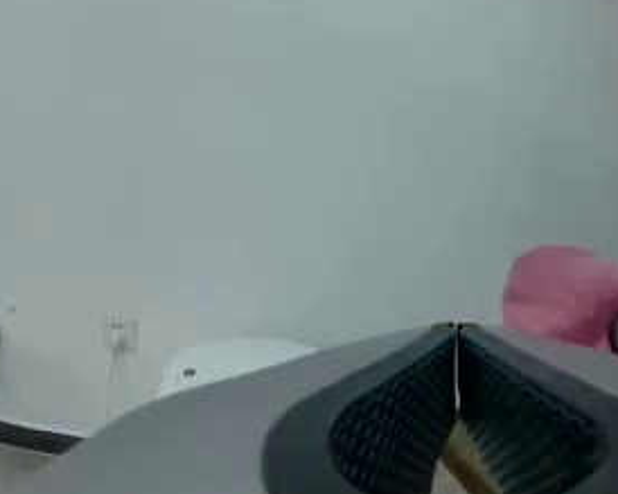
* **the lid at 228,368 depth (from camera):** 70.6cm
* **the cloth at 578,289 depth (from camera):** 13.2cm
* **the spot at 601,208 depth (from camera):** 114.1cm
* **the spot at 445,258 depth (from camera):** 100.5cm
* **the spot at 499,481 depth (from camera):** 8.6cm
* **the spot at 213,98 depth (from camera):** 75.2cm
